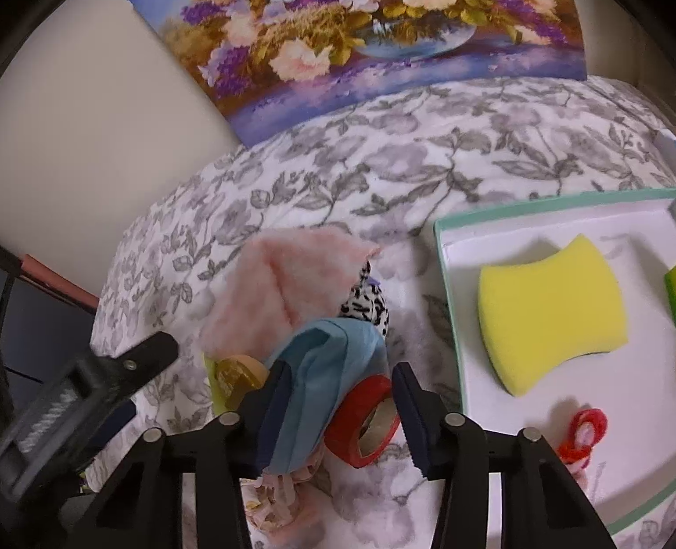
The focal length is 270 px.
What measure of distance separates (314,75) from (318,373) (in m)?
0.37

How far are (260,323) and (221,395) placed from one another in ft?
0.17

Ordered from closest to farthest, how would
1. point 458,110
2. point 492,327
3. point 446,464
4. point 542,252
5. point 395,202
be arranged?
point 446,464 → point 492,327 → point 542,252 → point 395,202 → point 458,110

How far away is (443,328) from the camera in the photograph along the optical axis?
166 mm

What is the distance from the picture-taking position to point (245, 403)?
8.2 cm

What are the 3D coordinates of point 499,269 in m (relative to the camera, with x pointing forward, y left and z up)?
(0.135, -0.092, 0.005)

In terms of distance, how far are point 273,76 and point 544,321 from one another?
16.23 inches

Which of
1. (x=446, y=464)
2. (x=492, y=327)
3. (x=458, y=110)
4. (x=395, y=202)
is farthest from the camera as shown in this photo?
(x=458, y=110)

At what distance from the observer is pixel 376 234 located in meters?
0.22

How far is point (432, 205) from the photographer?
0.21 metres

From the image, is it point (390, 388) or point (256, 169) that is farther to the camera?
point (256, 169)

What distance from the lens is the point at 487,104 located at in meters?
0.24

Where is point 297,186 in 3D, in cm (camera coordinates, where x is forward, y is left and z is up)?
(29.2, 4.6, 10.0)

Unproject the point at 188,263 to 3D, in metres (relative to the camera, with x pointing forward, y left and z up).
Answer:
(0.328, 0.204, 0.019)

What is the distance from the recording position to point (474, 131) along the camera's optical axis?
22.6cm

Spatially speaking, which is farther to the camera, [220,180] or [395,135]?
[220,180]

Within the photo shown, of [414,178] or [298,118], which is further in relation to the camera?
[298,118]

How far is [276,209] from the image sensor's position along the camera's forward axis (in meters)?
0.29

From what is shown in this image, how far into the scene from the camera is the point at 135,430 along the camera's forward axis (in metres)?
0.25

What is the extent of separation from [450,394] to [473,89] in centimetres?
35.5

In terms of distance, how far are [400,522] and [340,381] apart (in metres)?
0.12

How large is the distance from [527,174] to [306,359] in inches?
9.20

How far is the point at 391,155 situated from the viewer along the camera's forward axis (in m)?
0.24
